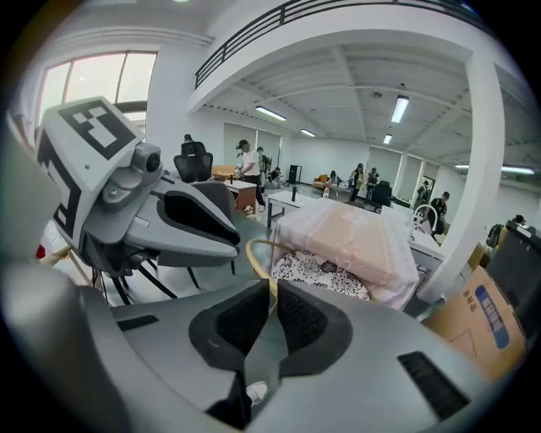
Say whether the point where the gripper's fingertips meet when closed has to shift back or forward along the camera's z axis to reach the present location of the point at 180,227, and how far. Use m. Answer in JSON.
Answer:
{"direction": "back", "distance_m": 0.018}

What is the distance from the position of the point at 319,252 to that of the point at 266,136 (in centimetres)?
572.3

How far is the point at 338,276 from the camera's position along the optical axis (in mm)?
523

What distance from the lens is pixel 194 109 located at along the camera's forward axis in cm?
250.4

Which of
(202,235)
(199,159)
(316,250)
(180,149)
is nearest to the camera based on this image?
(202,235)

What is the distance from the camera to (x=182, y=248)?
3.09 inches

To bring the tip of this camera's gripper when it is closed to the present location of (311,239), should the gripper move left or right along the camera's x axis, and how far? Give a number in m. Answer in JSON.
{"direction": "right", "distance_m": 0.160}

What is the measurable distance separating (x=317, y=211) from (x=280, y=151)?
586.8cm

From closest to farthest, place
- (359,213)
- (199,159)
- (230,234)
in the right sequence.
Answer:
(230,234)
(359,213)
(199,159)

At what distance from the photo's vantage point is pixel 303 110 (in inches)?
123.59

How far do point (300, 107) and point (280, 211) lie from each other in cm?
331.9

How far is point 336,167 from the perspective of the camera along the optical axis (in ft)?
16.72

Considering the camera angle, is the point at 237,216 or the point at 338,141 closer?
the point at 237,216

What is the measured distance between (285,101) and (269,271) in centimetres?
400.8

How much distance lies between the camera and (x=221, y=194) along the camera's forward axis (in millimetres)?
606

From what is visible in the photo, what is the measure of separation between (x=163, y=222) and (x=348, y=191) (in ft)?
11.69

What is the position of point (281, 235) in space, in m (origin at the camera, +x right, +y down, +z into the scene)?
(0.043, 0.084, 0.581)

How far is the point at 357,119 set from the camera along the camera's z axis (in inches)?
110.37

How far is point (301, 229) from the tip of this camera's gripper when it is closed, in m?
0.45

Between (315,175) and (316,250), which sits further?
(315,175)

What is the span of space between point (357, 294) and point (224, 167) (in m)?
3.74

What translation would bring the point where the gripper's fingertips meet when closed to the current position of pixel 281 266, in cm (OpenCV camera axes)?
(4.5, 16.4, 43.0)

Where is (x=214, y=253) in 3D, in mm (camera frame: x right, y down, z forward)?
(-47, 29, 96)

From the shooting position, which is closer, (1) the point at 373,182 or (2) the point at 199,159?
(2) the point at 199,159

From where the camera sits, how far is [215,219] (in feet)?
0.45

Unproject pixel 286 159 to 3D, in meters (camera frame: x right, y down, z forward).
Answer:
(0.679, -2.871, 5.998)

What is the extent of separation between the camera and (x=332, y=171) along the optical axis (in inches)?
198.91
